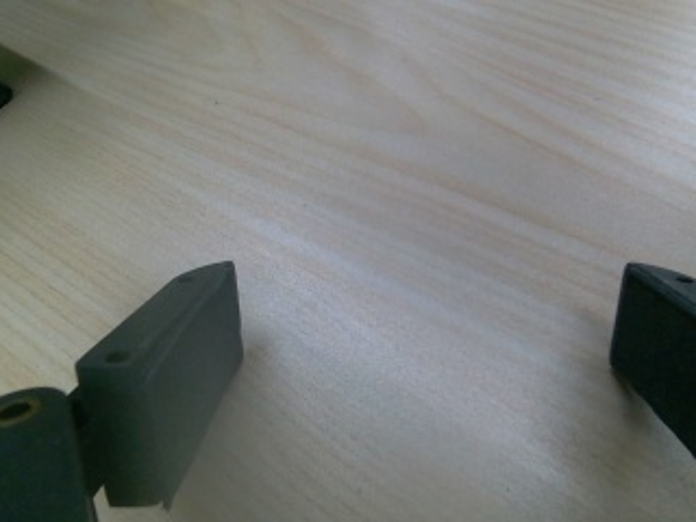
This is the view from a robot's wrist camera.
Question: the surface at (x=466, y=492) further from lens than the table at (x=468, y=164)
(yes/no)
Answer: no

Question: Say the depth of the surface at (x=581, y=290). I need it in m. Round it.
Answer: 0.11

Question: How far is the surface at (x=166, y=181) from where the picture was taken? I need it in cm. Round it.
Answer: 13

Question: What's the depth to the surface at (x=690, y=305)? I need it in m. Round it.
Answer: 0.07

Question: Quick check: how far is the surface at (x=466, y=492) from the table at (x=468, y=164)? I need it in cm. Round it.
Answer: 8

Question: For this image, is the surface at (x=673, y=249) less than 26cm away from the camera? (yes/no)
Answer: yes

